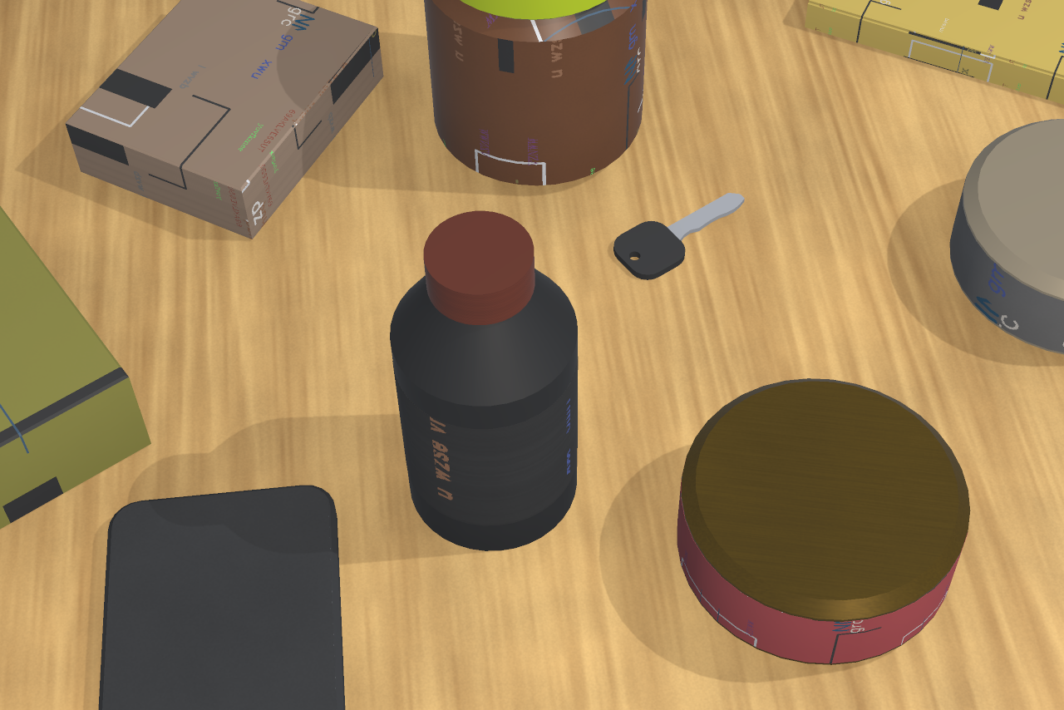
the bottle at [487, 387] depth value (cm):
48
the point at [1019, 566] depth value (cm):
53
the box at [227, 106] depth value (cm):
62
